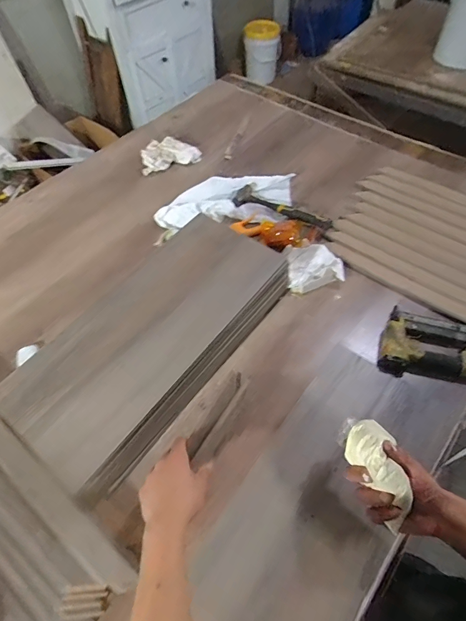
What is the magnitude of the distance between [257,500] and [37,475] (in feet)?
1.245

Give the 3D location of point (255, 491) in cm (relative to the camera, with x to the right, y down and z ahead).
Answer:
(4.2, 33.0, 63.1)

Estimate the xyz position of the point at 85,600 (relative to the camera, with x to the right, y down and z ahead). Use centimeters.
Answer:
(-21.4, 42.1, 50.3)

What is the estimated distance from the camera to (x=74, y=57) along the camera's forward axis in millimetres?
1935

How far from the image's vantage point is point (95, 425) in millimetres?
621

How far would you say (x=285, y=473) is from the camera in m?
0.636

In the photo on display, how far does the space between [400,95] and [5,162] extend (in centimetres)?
204.8

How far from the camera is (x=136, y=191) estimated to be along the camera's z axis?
1035 millimetres

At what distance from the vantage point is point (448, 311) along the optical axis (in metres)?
0.733

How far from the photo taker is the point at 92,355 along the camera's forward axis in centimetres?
63.5

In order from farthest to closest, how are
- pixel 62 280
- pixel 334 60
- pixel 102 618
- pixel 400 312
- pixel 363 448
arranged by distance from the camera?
pixel 334 60
pixel 62 280
pixel 400 312
pixel 102 618
pixel 363 448

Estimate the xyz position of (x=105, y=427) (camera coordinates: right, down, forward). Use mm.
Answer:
(-231, 211, 627)

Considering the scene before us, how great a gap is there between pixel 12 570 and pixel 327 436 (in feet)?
1.787

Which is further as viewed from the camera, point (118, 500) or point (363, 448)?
point (118, 500)

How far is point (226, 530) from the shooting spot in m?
0.602

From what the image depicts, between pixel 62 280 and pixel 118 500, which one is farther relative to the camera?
pixel 62 280

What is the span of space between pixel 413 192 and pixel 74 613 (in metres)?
1.133

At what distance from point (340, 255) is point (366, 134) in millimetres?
515

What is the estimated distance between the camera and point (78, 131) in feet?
7.027

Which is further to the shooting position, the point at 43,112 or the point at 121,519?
the point at 43,112

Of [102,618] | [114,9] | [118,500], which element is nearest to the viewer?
[102,618]

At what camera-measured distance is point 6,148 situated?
186.6 centimetres

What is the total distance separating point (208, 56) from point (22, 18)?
1.022m
